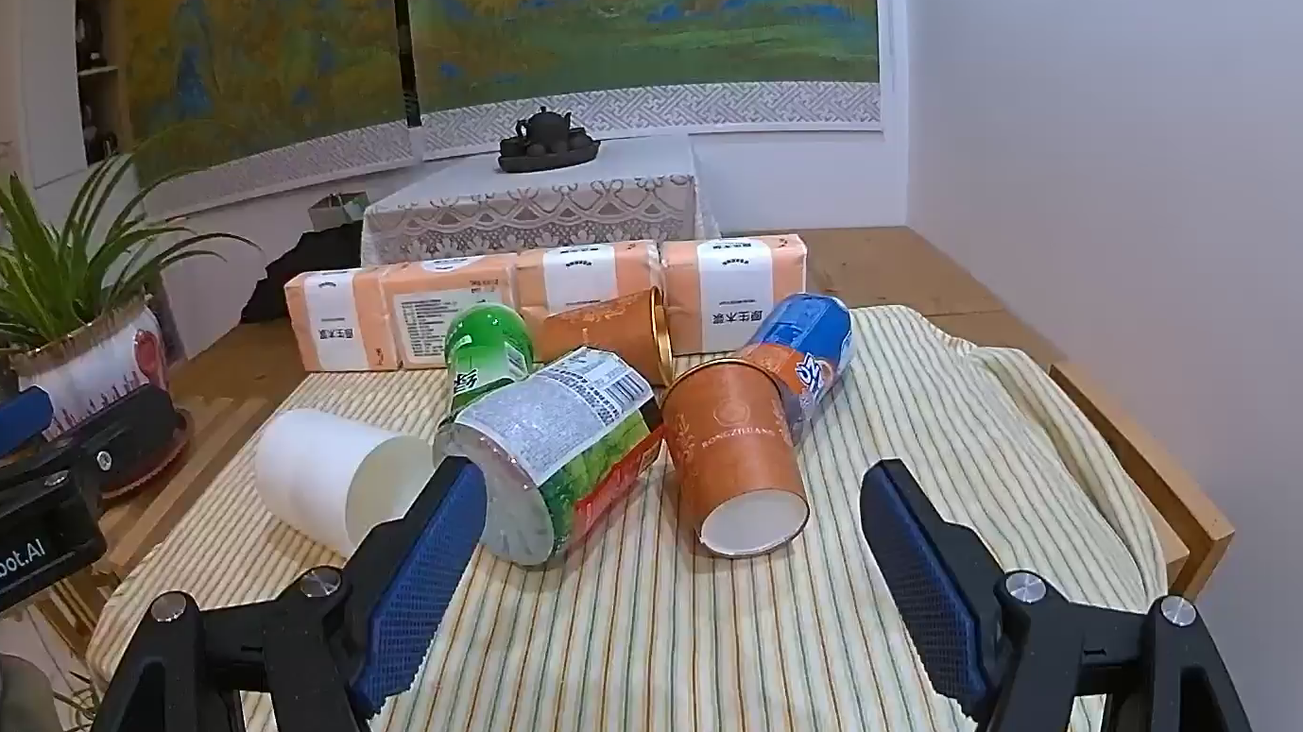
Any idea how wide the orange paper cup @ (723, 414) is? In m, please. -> roughly 0.058 m
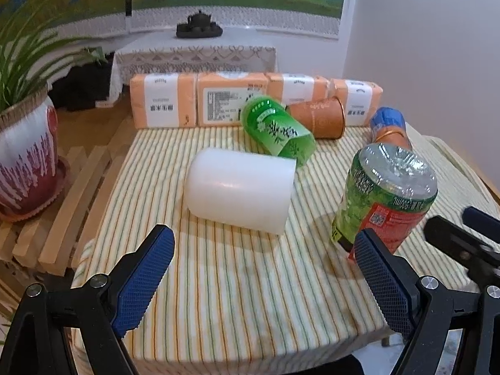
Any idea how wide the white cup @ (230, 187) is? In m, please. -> roughly 0.094 m
